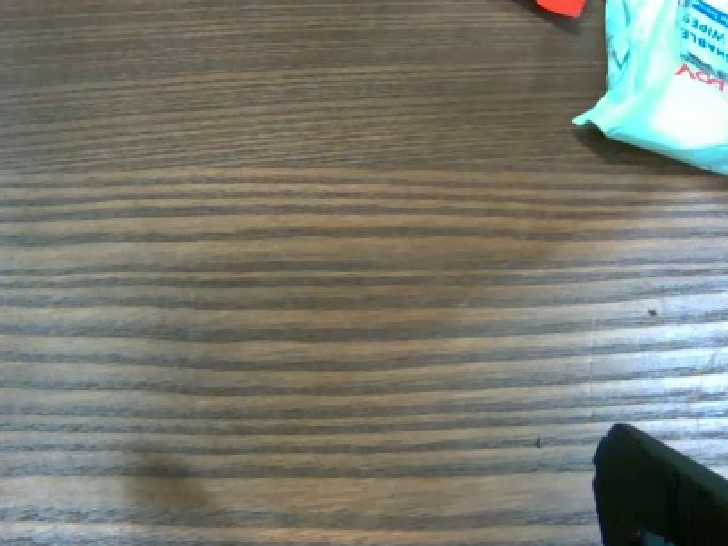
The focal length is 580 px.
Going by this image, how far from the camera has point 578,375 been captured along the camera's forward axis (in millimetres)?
188

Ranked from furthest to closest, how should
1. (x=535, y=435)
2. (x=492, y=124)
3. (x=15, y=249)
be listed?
(x=492, y=124), (x=535, y=435), (x=15, y=249)

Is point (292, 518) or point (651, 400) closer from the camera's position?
point (292, 518)

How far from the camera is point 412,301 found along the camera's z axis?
18.2 cm

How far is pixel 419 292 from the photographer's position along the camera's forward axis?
18.4 cm

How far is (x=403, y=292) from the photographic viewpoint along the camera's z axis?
0.599 feet

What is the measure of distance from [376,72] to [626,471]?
15.1 centimetres

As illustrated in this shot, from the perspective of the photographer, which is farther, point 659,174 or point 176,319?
point 659,174

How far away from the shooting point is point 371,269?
0.182 m

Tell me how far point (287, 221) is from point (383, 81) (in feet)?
0.200

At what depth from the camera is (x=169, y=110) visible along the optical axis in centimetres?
18.0

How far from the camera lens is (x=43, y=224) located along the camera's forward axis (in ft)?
0.535

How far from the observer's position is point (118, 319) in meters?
0.162

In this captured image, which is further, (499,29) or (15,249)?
(499,29)

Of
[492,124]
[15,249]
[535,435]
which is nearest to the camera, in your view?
[15,249]

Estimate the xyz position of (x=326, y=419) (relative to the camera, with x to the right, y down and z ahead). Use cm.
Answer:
(-1.1, 4.2, 16.9)

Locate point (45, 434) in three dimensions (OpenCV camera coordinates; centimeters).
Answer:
(-8.7, 4.4, 15.1)

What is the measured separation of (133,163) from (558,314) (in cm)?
14.2

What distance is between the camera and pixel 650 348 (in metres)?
0.196

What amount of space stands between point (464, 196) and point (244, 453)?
0.347 ft

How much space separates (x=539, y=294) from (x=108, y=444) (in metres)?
0.137

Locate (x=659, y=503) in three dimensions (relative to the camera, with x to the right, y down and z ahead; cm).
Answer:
(3.8, 3.0, 8.0)

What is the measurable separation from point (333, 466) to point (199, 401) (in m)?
0.042
